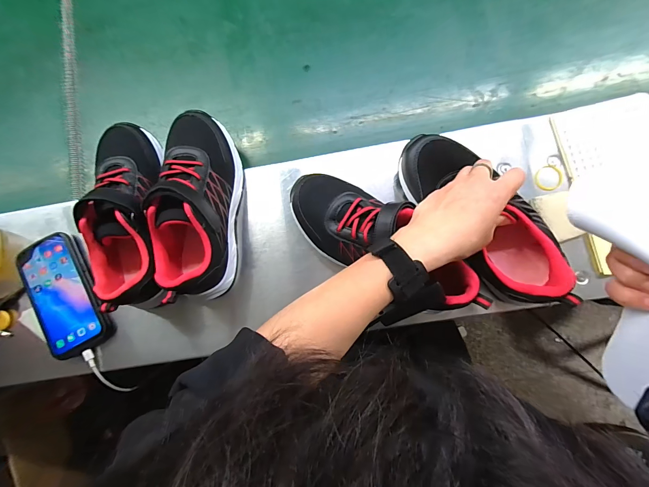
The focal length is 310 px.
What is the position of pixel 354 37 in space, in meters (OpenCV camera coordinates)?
(0.044, -0.307, 0.455)

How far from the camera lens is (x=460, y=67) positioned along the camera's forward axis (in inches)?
17.36

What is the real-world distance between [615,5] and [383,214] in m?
0.478

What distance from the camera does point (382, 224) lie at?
0.320 m

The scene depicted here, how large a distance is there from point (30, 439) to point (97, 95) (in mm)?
836

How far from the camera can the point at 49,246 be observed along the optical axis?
16.64 inches

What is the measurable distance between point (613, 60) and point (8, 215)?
88.8 centimetres

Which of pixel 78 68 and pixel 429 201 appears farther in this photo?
pixel 78 68

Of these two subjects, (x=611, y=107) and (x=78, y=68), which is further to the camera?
(x=78, y=68)

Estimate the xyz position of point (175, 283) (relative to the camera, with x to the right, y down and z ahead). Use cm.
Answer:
(-16.2, 4.3, 33.2)

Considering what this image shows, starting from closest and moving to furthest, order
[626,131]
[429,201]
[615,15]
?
[429,201] → [626,131] → [615,15]

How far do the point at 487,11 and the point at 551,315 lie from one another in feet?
2.719

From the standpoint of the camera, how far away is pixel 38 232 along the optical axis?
450 mm

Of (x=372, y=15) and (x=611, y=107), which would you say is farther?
(x=372, y=15)

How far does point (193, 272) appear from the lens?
0.341 metres

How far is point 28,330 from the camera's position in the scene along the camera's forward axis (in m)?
0.443

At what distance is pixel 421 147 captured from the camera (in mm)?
354

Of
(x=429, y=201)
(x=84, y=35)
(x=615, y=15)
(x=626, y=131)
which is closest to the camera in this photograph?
(x=429, y=201)

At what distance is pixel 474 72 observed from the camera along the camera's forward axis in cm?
43.9

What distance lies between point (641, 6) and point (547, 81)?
0.555 feet

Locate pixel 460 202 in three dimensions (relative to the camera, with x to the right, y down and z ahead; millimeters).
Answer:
(132, -39, 295)

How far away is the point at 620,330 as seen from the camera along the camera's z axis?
263mm

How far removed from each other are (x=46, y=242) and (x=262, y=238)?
11.91 inches
